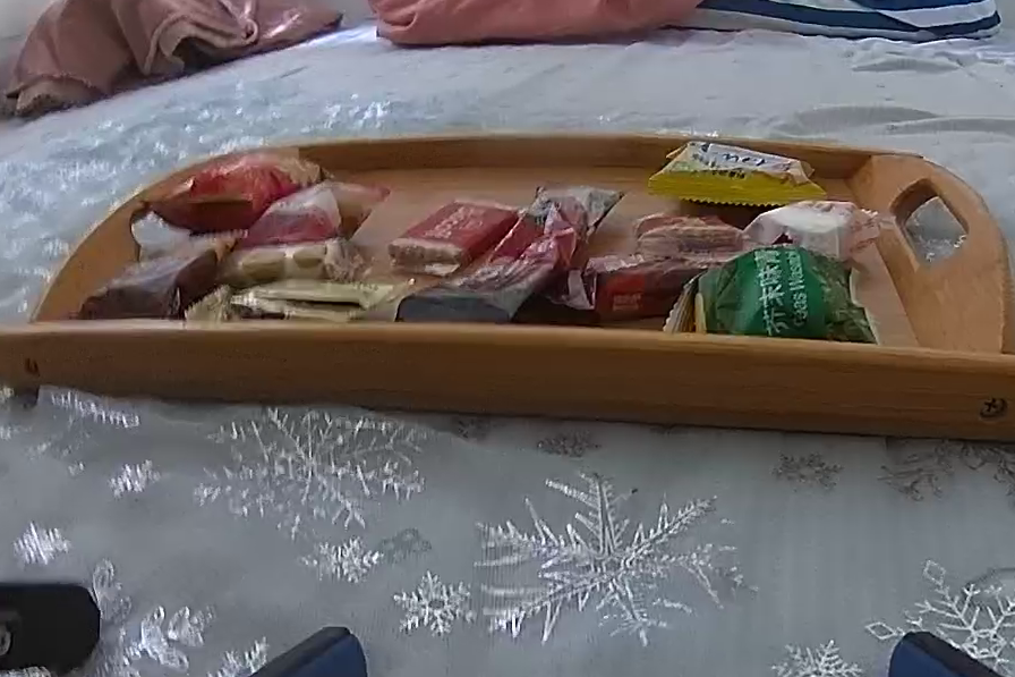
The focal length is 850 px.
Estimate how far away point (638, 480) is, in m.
0.213
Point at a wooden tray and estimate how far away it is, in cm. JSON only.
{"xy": [952, 370], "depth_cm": 21.8}
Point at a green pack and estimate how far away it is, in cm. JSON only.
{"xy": [768, 293], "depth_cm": 24.0}
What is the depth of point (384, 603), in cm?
17.4
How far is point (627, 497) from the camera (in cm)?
20.8
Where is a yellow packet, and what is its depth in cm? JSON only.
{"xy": [706, 169], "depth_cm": 35.5}
